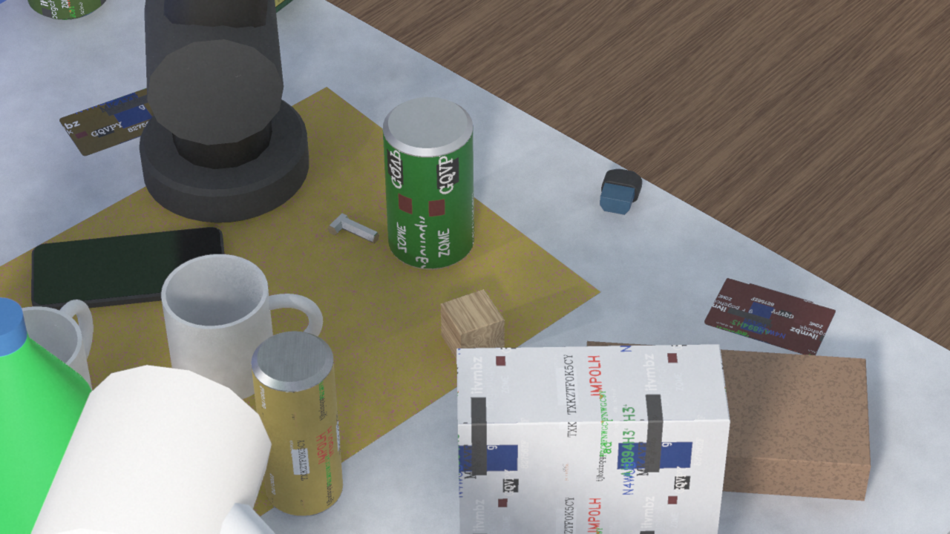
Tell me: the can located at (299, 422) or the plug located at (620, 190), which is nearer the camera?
The can.

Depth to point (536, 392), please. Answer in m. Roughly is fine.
1.3 meters.

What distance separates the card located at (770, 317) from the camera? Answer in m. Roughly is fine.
1.6 meters.

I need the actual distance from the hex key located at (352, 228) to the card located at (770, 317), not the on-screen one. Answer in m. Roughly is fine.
0.3 meters.

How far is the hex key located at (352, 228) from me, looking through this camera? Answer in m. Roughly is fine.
1.7 meters.

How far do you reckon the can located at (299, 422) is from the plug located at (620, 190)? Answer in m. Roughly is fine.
0.4 meters.

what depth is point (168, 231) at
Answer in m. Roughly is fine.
1.7 meters.

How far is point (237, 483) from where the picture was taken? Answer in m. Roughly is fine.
1.0 meters.

